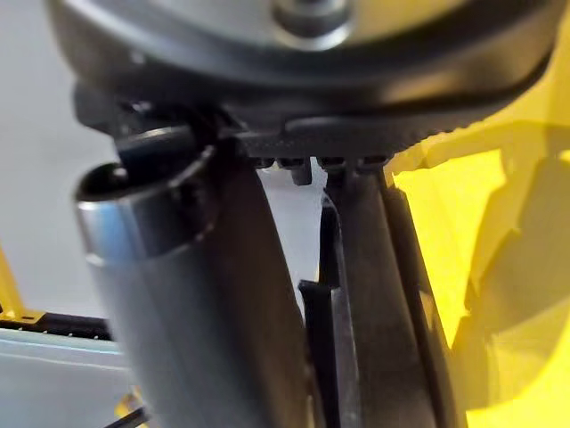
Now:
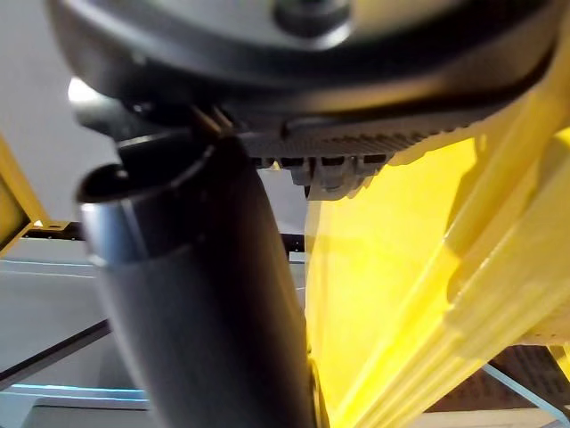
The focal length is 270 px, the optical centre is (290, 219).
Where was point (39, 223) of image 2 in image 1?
[12, 313]
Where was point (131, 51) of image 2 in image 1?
on the gripper
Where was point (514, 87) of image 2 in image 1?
on the gripper
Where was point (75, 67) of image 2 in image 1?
on the gripper
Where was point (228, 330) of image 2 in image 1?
on the gripper
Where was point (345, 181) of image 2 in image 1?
on the gripper
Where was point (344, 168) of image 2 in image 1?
on the gripper
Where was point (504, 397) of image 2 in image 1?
out of view
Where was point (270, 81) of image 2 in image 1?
on the gripper
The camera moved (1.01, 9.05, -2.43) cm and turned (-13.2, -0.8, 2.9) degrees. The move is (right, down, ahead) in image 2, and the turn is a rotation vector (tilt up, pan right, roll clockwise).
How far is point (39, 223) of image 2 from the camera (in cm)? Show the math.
Match in image 1: (12, 313)
Lens distortion: small
Corrected for the turn = (12, 313) rotated by (13.2, 0.8, -2.9) degrees = (38, 259)
Parallax in y = 259 - 223 = 36 px
Pixels from centre = 259 - 219 = 40 px
Depth = (focal length * move down - pixels from centre * move ahead) / parallax = (270 * 9.05 - 40 * (-2.43)) / 36 = (2443.5 - (-97.2)) / 36 = 2540.7 / 36 = 70.6 cm
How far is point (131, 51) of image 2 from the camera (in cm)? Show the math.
Match in image 1: it moves with the camera, so can't triangulate
Depth: about 4.8 cm
